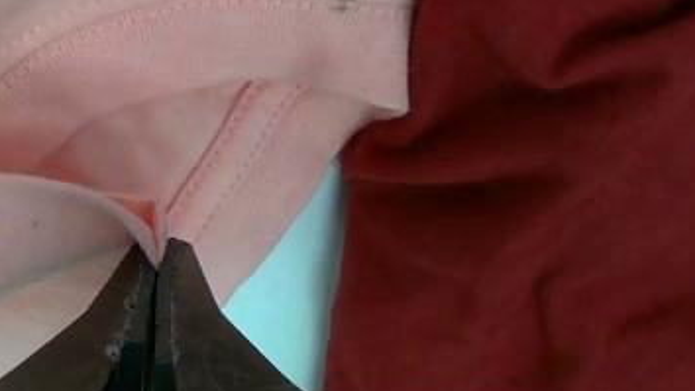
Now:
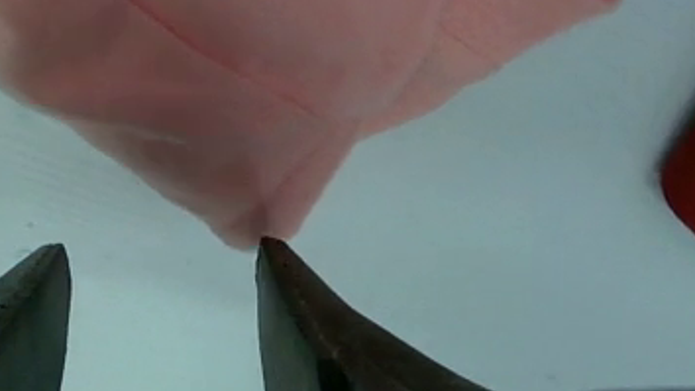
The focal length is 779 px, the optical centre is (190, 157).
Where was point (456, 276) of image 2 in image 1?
out of view
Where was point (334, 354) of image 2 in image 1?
on the gripper
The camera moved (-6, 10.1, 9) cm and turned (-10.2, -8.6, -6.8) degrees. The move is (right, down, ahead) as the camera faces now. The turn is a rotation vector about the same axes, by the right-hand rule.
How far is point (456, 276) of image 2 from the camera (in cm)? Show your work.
Match in image 1: out of view, so can't triangulate
Depth by eye ≈ 21.8 cm
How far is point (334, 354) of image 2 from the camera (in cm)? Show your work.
Match in image 1: it moves with the camera, so can't triangulate
Depth by eye ≈ 8.9 cm
